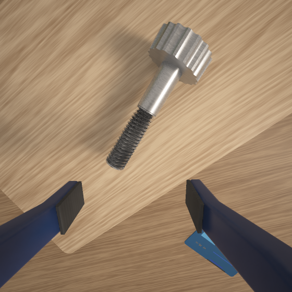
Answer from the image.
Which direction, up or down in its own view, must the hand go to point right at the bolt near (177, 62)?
It's up.
